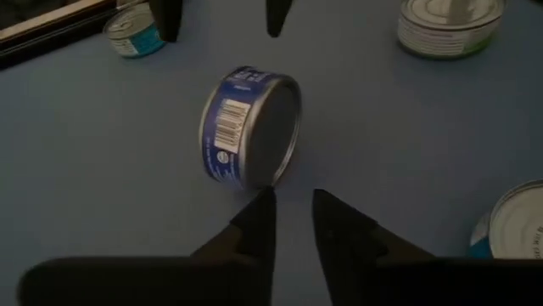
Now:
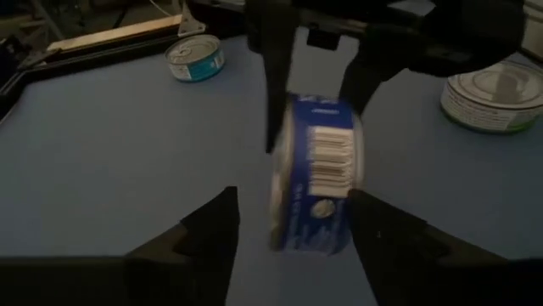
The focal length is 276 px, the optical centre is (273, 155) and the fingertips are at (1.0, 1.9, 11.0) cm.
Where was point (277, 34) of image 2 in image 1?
out of view
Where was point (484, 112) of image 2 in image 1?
[439, 37]
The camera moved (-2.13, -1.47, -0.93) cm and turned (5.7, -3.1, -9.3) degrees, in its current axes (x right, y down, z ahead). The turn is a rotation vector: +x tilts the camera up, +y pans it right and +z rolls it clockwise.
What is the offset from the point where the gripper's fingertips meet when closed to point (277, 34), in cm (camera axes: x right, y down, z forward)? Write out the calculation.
Match in image 1: out of view, so can't triangulate
Estimated depth ≈ 14.5 cm
Right of the camera = (x - centre x) · depth / focal length = (277 - 273) · 14.5 / 276 = 0.2 cm
Down from the camera = (y - centre y) · depth / focal length = (34 - 155) · 14.5 / 276 = -6.4 cm
Offset = (right, down, depth) - fingertips = (0.2, -6.4, 14.5) - (1.0, 1.9, 11.0) = (-0.8, -8.3, 3.5) cm
Between the fingers? no
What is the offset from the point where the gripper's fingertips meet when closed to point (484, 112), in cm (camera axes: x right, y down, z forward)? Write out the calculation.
Match in image 1: (439, 37)
Lens distortion: small
Corrected for the turn = (439, 37) rotated by (-5.7, 3.1, 9.3) degrees = (469, 94)
Disparity in y = 94 - 112 = -18 px
Pixels from centre = 94 - 155 = -61 px
Depth = (focal length · move down - pixels from centre · move ahead) / disparity = (276 · (-1.47) - (-61) · (-0.93)) / (-18) = (-405.72 - 56.73) / (-18) = -462.45 / (-18) = 25.7 cm
Right of the camera ≈ 20.0 cm
Down from the camera ≈ -4.1 cm
Offset = (right, down, depth) - fingertips = (20.0, -4.1, 25.7) - (1.0, 1.9, 11.0) = (19.0, -6.0, 14.7) cm
Between the fingers? no
